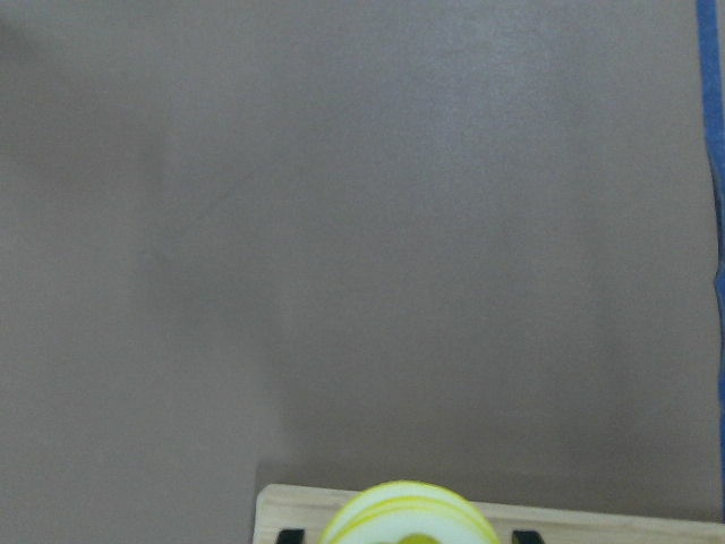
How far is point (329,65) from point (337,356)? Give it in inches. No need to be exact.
~6 in
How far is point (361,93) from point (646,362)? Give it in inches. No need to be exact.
~7 in
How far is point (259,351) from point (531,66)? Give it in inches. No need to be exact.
~8 in
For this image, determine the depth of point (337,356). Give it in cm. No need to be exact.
~24 cm
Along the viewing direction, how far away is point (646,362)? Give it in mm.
~234 mm
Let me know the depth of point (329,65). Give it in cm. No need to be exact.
~26 cm
